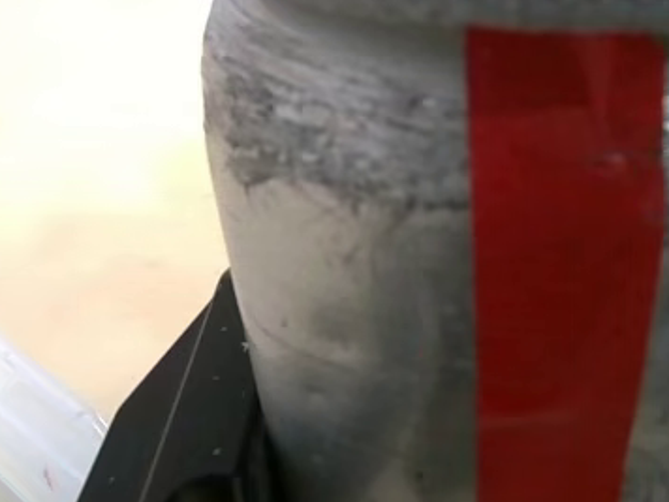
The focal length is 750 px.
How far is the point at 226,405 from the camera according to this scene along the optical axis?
6.5cm

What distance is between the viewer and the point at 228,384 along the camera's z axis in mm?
68

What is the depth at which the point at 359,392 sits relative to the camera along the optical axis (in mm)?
55

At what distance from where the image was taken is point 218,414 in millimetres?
65

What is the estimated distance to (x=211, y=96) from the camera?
0.198 ft

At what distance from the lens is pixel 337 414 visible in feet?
0.19

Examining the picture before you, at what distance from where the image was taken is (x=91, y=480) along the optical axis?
63 millimetres

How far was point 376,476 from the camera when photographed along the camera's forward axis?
0.191 ft

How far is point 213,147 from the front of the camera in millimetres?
60
